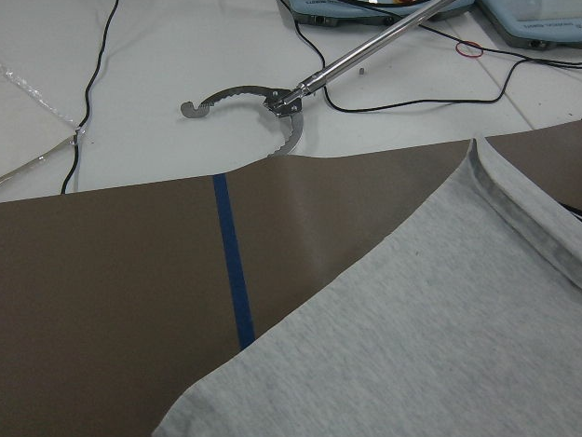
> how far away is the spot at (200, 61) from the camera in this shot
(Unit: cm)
Close to 61.3 cm.
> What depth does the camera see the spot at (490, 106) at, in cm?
The camera is 58.0 cm from the spot at (490, 106).
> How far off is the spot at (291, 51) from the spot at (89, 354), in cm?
approx 51.2 cm
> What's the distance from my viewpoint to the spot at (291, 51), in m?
Its depth is about 0.634 m.
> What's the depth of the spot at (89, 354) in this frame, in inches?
About 10.1 in from the camera.
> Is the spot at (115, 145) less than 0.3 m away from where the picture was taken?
no
